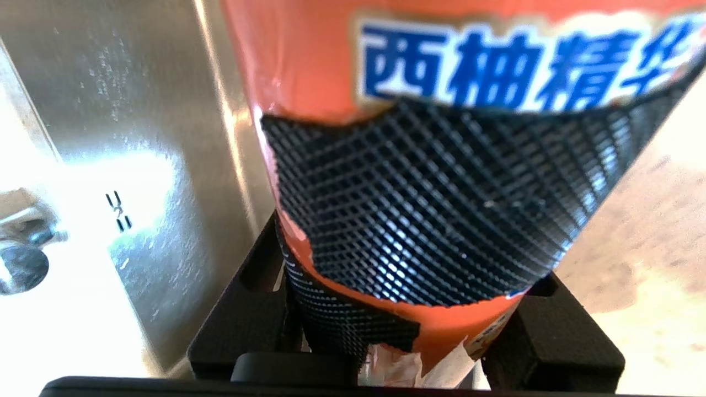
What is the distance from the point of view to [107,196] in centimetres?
38.2

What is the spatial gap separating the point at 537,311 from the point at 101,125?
0.43 meters

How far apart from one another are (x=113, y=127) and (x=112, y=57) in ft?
0.23

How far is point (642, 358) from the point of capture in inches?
4.89

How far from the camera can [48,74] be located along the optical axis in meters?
0.32

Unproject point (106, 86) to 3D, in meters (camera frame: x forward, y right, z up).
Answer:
(0.364, -0.256, 0.121)

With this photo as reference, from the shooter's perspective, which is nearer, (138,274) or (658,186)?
(658,186)

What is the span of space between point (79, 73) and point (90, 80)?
11 mm

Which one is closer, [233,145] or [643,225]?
[643,225]

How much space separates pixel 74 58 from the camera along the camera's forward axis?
1.108ft

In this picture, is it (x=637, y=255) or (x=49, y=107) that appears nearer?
(x=637, y=255)

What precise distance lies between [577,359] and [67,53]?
445mm

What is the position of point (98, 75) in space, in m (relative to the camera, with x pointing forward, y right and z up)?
(0.356, -0.258, 0.129)

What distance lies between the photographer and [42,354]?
0.44 meters

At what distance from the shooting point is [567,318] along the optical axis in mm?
81

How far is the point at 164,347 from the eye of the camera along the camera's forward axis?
0.46m

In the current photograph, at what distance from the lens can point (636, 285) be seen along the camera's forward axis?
115 millimetres
